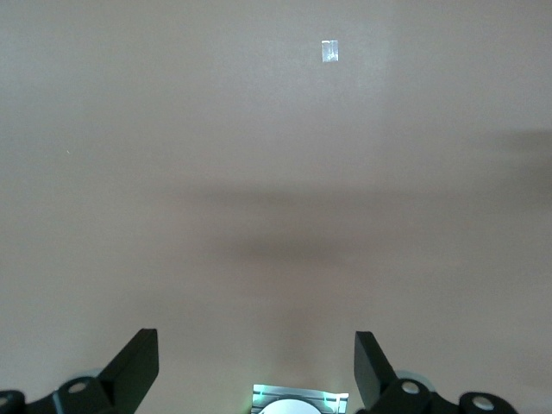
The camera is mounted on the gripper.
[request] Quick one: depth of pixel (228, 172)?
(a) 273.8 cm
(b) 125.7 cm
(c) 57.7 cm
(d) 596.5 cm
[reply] (c) 57.7 cm
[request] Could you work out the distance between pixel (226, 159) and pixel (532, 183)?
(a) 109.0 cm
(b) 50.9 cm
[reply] (b) 50.9 cm
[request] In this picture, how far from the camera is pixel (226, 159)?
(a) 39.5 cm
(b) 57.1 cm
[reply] (b) 57.1 cm
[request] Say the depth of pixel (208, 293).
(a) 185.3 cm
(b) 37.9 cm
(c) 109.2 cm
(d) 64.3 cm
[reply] (d) 64.3 cm
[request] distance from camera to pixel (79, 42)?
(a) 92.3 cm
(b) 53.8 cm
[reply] (b) 53.8 cm
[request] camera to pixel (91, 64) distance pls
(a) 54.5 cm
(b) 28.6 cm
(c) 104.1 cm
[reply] (a) 54.5 cm
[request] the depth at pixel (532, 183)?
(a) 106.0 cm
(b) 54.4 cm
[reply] (b) 54.4 cm
